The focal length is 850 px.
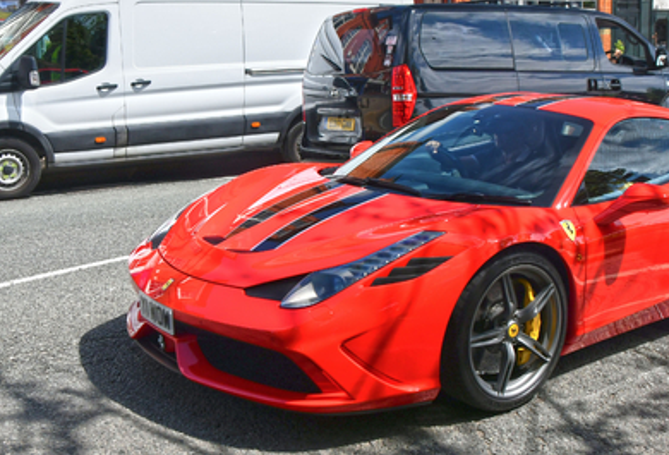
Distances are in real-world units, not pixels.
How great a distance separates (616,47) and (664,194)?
6.92 metres

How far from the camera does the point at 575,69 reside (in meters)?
9.00

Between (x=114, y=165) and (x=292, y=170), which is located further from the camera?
(x=114, y=165)

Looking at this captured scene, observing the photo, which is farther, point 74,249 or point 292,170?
point 74,249

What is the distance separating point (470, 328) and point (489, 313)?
166mm

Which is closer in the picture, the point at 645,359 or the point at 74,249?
the point at 645,359

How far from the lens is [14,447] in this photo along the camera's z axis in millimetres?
3396

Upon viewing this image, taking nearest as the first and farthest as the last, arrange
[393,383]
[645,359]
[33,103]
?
[393,383] < [645,359] < [33,103]

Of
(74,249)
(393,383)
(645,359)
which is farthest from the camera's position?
(74,249)

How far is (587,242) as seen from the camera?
3.82 metres

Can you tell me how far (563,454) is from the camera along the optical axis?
10.9 feet

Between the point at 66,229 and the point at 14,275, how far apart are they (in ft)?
5.41

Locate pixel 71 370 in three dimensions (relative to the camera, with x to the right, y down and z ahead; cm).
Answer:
(-125, 68, 416)

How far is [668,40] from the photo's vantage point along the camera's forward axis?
87.9 feet

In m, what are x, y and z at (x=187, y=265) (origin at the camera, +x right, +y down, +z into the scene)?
(-0.63, 0.16, 3.70)

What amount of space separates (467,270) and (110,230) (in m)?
4.65

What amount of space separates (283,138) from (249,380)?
784 cm

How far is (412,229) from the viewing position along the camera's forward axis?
352cm

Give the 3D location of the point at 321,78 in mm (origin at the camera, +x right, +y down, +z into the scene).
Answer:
(-136, -1587, 8936)

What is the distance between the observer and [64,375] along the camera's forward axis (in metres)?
4.10

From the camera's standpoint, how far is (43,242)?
696 centimetres

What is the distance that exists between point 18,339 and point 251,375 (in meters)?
1.86

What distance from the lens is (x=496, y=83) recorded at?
8.47 metres
